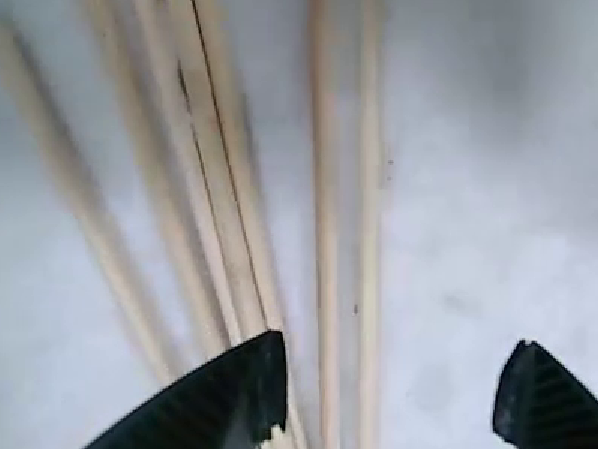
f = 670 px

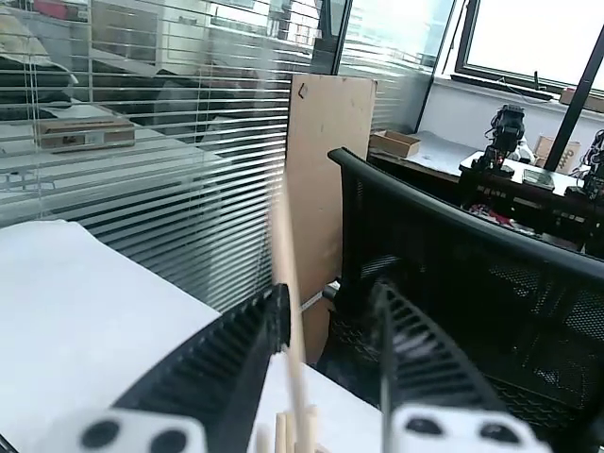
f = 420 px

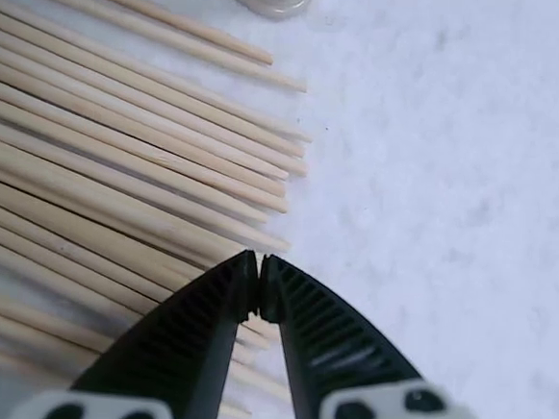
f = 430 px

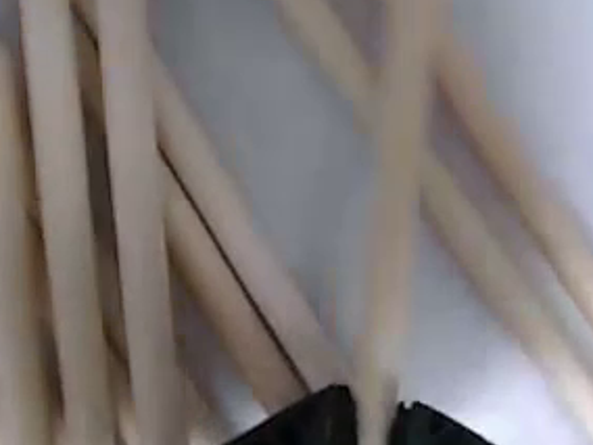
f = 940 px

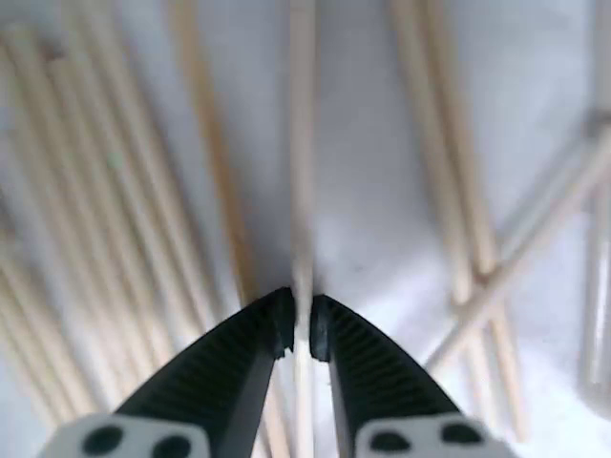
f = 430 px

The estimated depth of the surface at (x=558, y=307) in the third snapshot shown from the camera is 0.21 m.
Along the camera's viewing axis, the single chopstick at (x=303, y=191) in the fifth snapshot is 0.12 m out.
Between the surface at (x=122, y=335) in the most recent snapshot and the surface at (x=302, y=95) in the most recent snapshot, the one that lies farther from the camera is the surface at (x=122, y=335) in the most recent snapshot.
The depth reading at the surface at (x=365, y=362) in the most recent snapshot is 0.10 m.
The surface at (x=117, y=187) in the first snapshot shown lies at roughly 0.16 m from the camera.
